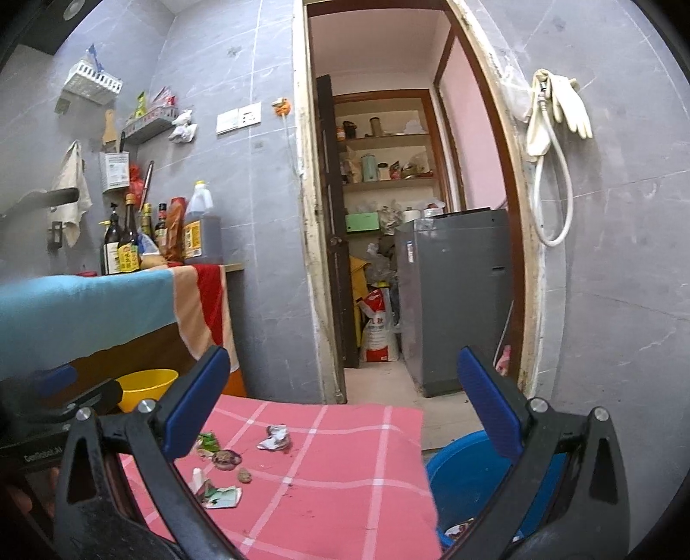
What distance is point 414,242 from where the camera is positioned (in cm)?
108.6

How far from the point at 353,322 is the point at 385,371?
0.358 m

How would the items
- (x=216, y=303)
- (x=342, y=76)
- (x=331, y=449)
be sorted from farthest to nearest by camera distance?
(x=342, y=76) → (x=216, y=303) → (x=331, y=449)

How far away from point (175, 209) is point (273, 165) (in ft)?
1.066

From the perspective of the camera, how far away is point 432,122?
5.783 ft

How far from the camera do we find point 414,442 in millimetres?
286

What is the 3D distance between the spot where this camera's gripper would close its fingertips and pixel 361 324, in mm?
1605

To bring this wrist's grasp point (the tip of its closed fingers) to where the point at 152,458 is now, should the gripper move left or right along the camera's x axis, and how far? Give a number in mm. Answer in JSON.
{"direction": "left", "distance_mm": 49}

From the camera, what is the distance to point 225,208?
0.766 m

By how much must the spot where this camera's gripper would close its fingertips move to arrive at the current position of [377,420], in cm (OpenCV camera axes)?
(5.1, 16.7, 19.5)

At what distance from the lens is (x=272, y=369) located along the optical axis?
31.17 inches

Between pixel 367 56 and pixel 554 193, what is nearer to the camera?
pixel 554 193

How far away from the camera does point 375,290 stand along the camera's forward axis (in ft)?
5.435

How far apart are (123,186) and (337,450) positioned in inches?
41.22

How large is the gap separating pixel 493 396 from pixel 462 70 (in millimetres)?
1779

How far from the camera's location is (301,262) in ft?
2.478

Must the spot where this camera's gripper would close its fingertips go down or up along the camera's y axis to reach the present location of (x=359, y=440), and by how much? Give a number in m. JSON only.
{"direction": "down", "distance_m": 0.176}

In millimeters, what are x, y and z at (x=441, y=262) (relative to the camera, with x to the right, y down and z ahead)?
(425, -45, 1056)

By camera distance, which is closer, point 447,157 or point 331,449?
point 331,449

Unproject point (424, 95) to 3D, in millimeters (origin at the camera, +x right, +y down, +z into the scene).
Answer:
(701, -1470, 1745)

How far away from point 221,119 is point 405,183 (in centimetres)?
152.4

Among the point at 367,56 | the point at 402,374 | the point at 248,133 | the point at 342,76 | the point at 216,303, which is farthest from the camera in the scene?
the point at 342,76

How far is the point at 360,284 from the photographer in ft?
5.488

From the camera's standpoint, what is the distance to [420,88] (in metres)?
1.744

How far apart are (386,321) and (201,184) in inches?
52.22

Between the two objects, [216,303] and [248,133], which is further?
[248,133]

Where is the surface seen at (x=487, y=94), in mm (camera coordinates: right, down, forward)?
(552, -672, 710)
